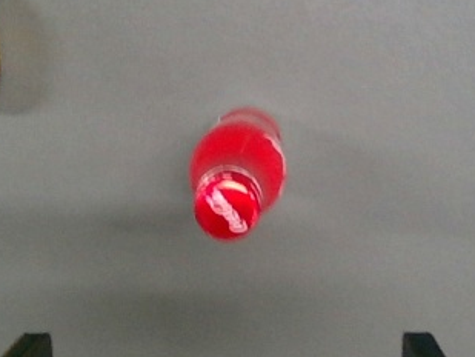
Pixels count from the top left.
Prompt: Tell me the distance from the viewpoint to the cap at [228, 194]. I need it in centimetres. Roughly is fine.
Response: 23 cm.

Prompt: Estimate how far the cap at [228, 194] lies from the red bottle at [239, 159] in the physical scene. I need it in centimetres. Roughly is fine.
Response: 3 cm.

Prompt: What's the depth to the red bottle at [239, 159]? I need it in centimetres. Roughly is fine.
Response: 26 cm.

